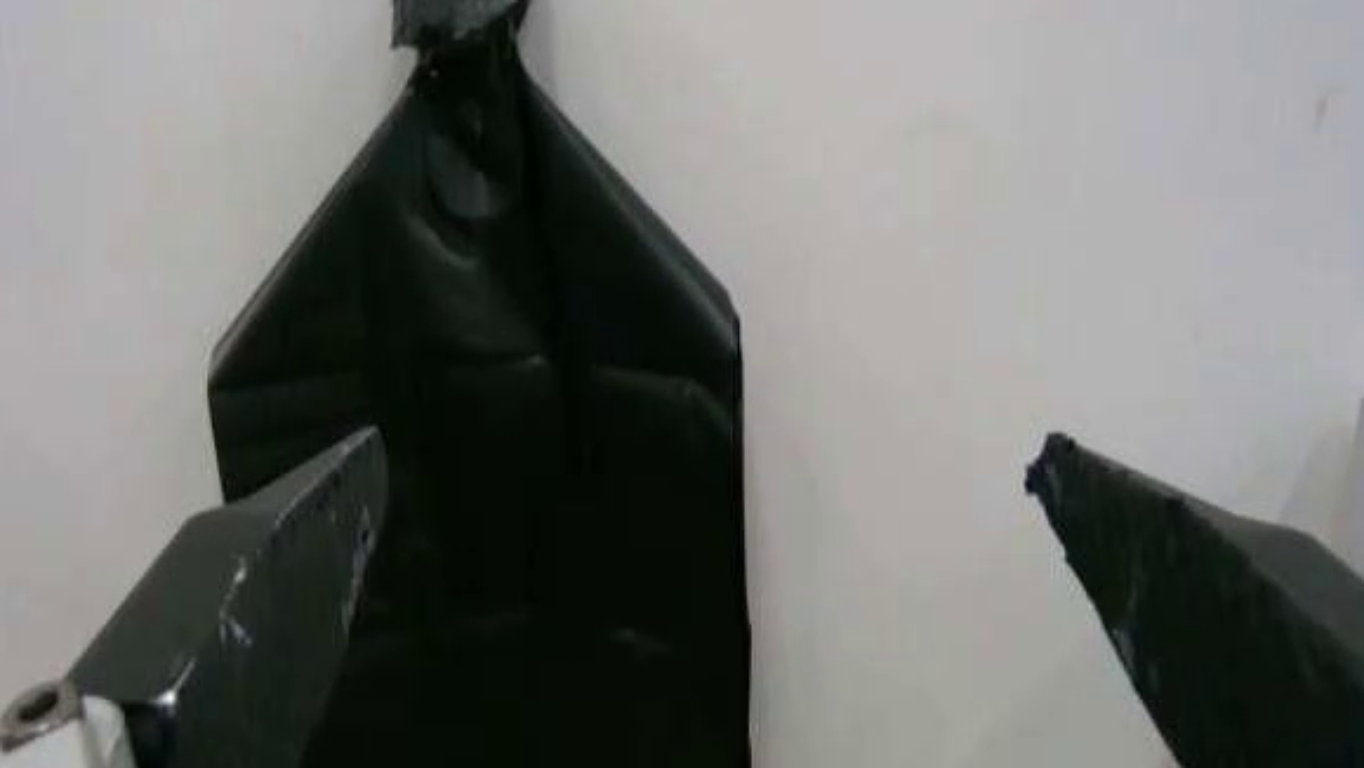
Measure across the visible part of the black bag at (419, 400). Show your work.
True size ≈ 28.6 cm
Edges: (210, 406), (740, 392)
Size in the image = √((740 - 210)² + (406 - 392)²) = 530 px
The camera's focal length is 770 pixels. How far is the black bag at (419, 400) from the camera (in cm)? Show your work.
Depth = focal length · true size / size in the image = 770 · 28.6 / 530 = 41.6 cm
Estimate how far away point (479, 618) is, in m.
0.460
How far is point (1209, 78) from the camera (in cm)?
39.2
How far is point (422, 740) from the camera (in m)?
0.472
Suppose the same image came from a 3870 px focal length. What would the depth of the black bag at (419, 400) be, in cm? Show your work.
Depth = focal length · true size / size in the image = 3870 · 28.6 / 530 = 208.8 cm
